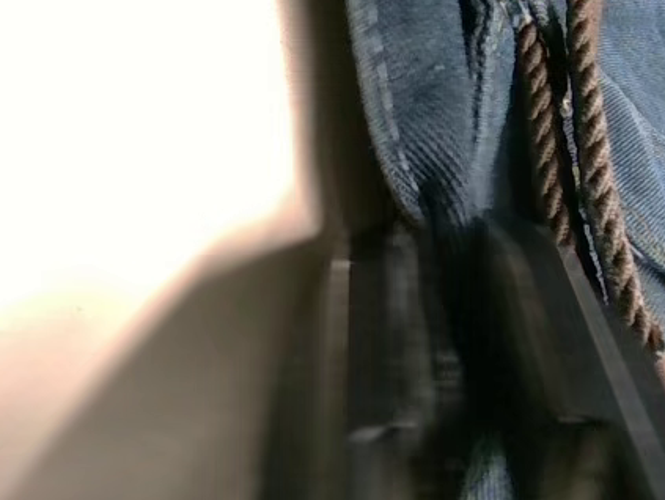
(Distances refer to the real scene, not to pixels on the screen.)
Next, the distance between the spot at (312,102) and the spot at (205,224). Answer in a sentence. It comes to 2.4 cm.
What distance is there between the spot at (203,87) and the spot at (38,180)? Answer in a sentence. I'd say 2.5 cm.
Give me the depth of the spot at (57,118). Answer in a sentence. It's about 7.7 cm away.
